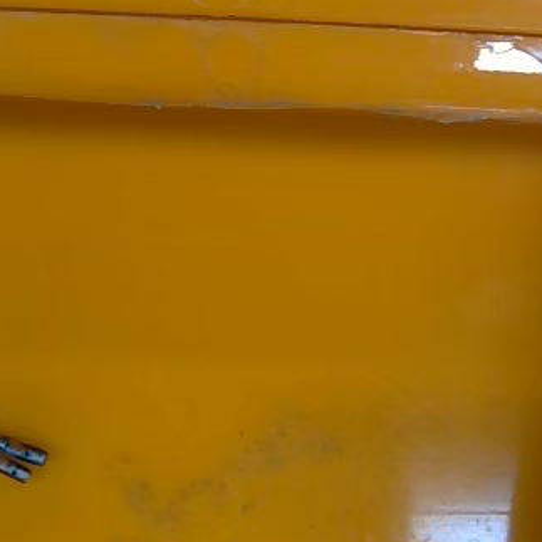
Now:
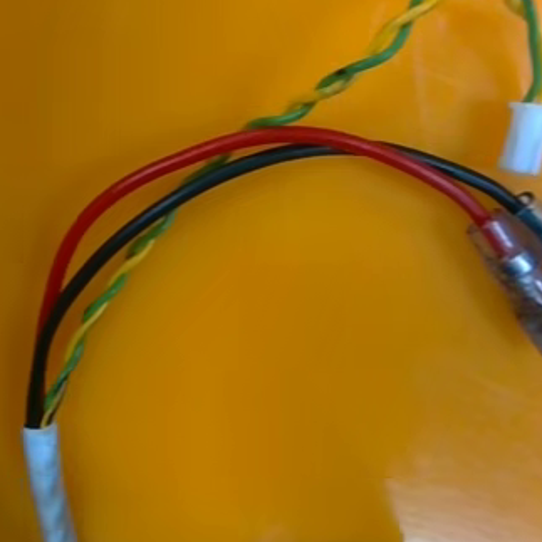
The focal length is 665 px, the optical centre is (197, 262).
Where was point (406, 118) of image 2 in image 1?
out of view
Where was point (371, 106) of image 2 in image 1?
out of view
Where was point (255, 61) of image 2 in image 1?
out of view
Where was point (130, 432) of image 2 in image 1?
out of view
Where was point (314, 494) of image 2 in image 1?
out of view
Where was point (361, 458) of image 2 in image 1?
out of view
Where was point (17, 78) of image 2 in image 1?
out of view
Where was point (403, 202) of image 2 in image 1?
out of view
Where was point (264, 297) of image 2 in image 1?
out of view
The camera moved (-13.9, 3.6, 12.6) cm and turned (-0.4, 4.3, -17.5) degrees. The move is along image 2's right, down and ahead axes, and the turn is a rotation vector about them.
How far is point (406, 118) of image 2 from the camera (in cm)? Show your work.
Same point in image 1: out of view, so can't triangulate
Depth ≈ 8.1 cm
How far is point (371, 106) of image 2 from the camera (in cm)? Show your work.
Same point in image 1: out of view, so can't triangulate
Depth ≈ 8.1 cm
